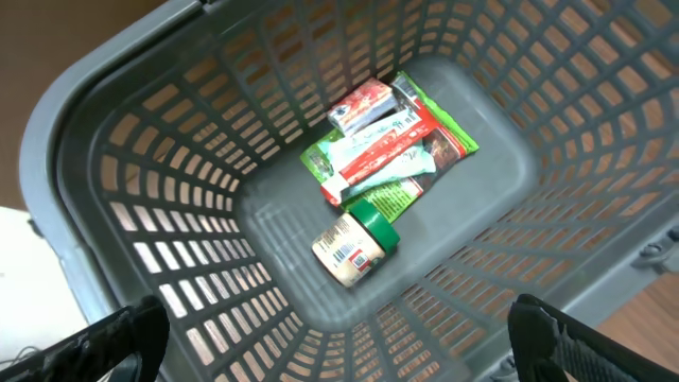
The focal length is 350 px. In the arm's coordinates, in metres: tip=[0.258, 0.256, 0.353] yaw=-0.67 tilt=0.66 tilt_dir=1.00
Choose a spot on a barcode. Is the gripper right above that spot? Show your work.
Barcode: at (343, 253)
Going straight down, the gripper lands at: (358, 274)
Gap right in the picture ≈ -0.017 m
Gap up in the picture ≈ 0.023 m
Picture right, in the arm's axes = (cos(yaw), sin(yaw)) = (cos(-0.67), sin(-0.67)) = (0.784, -0.621)
Picture up, in the arm's axes = (-sin(yaw), cos(yaw)) = (0.621, 0.784)
Move = gap right × picture right + gap up × picture up = -0.017 × (0.784, -0.621) + 0.023 × (0.621, 0.784) = (0.001, 0.029) m
New position = tip + move = (0.258, 0.256) + (0.001, 0.029) = (0.259, 0.285) m
Length of the move = √(0.001² + 0.029²) = 0.029 m
Lined up (within 0.02 m)? 0.029 ≥ 0.02, so no
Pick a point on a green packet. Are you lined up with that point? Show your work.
Green packet: at (449, 143)
Going straight down, the gripper lands at: (358, 274)
Gap right in the picture ≈ 0.110 m
Gap up in the picture ≈ 0.156 m
Picture right, in the arm's axes = (cos(yaw), sin(yaw)) = (cos(-0.67), sin(-0.67)) = (0.784, -0.621)
Picture up, in the arm's axes = (-sin(yaw), cos(yaw)) = (0.621, 0.784)
Move = gap right × picture right + gap up × picture up = 0.110 × (0.784, -0.621) + 0.156 × (0.621, 0.784) = (0.183, 0.054) m
New position = tip + move = (0.258, 0.256) + (0.183, 0.054) = (0.441, 0.310) m
Length of the move = √(0.183² + 0.054²) = 0.191 m
Lined up (within 0.02 m)? 0.191 ≥ 0.02, so no
